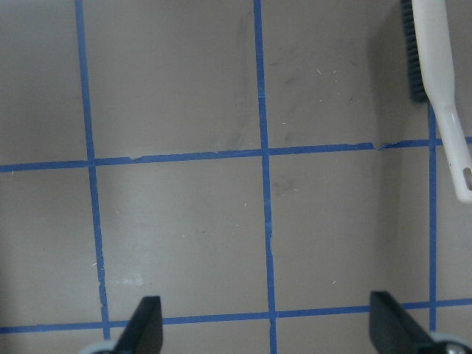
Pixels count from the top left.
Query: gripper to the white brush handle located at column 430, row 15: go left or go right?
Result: Right
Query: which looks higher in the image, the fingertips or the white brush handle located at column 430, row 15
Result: The white brush handle located at column 430, row 15
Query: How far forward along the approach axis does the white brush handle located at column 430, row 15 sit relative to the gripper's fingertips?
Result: 11.1 in
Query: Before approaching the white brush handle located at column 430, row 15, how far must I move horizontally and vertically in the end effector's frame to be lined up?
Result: Right 8.7 in and up 9.0 in
